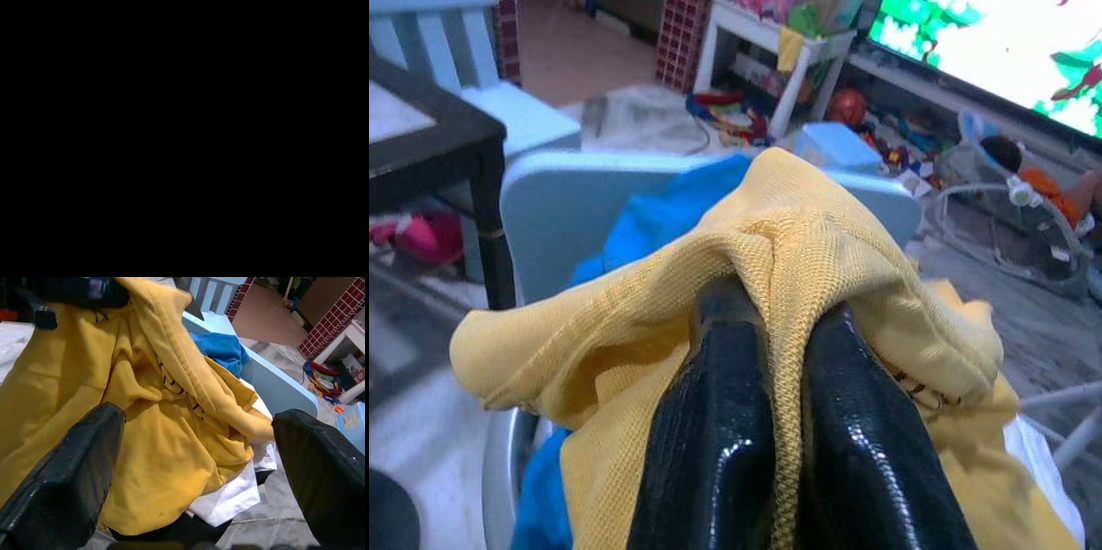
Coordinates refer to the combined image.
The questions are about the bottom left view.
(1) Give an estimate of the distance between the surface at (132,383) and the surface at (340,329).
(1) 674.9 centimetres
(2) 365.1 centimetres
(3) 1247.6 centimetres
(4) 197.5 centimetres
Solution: (4)
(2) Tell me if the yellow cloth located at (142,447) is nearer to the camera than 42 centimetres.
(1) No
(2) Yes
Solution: (2)
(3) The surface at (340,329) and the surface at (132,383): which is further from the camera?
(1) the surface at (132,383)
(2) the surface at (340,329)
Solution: (2)
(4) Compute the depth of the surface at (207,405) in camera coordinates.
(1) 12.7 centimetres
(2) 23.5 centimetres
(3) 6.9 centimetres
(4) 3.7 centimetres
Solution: (2)
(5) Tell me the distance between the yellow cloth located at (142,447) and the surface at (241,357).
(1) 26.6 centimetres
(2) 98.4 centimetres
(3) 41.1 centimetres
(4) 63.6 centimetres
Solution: (1)
